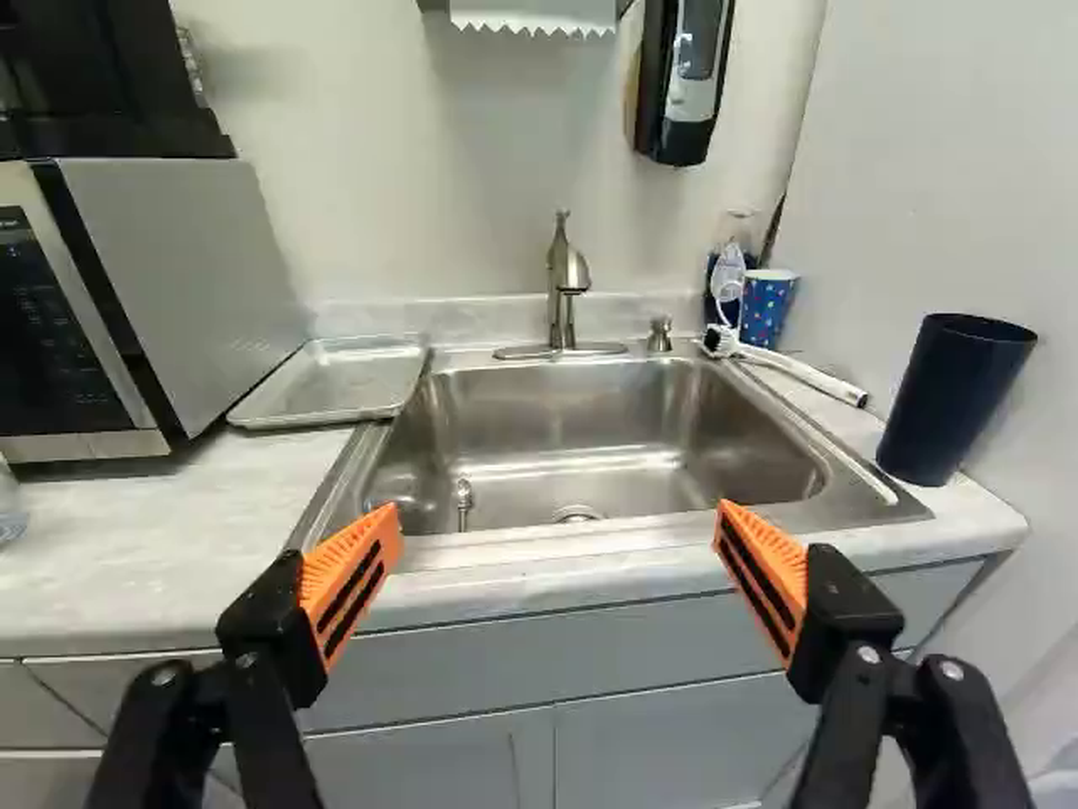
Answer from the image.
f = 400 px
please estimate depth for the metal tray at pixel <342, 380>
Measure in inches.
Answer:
27.4 inches
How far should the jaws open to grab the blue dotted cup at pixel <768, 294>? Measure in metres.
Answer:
0.078 metres
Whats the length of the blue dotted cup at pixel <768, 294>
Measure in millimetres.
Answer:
128 millimetres
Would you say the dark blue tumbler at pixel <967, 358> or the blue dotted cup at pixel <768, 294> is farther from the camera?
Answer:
The blue dotted cup
